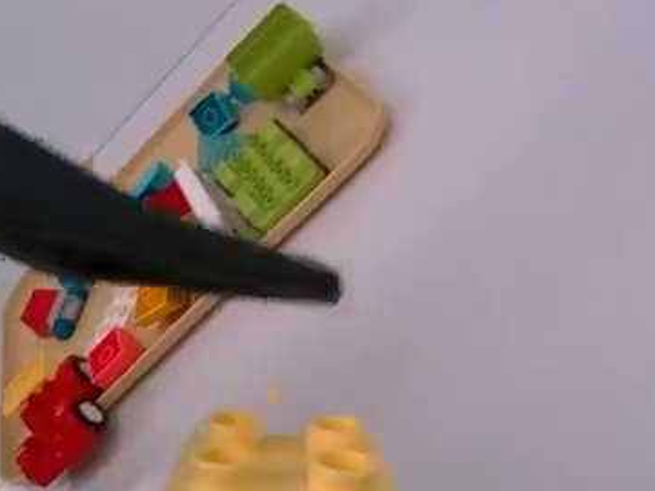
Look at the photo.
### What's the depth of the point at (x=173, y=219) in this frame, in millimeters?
Around 112mm.

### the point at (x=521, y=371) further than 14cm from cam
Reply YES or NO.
YES.

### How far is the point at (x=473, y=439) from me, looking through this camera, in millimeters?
Around 296mm.

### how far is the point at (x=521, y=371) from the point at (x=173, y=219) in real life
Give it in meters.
Around 0.224m.

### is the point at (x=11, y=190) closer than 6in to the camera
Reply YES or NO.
YES.

